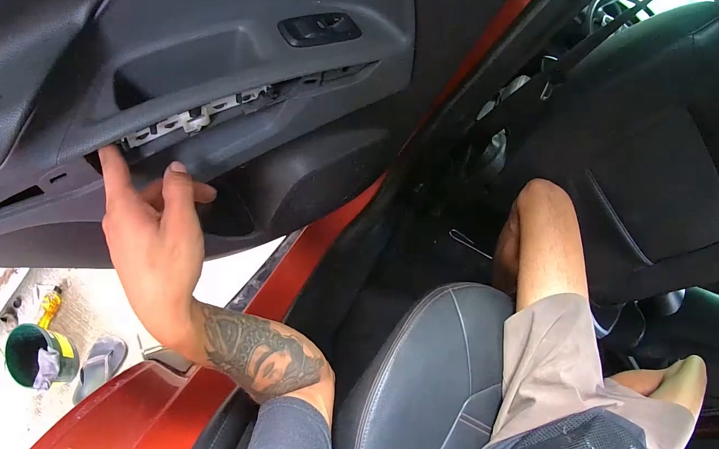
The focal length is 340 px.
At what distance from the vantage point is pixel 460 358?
1.299 ft

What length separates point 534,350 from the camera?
1.235ft

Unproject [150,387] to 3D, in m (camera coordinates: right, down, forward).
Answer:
(-0.253, 0.193, 0.318)

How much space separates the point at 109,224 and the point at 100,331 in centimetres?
87.6

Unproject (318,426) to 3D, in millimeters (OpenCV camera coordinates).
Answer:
(-35, 185, 270)

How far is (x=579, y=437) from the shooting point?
0.269 metres

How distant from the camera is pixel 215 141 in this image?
251 millimetres

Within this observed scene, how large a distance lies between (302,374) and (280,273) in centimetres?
34.1

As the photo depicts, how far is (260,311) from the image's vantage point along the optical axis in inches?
22.41

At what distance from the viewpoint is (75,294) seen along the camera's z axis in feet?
2.415

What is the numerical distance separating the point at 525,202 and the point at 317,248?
39.7 cm

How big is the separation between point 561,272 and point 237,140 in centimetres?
42.8

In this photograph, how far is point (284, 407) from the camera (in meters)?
0.279

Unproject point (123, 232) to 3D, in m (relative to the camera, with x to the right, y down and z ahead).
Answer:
(-0.142, 0.000, 0.170)

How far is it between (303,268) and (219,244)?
0.684ft

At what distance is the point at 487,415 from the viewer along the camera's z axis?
38.8 centimetres

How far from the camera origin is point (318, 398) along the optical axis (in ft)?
1.051
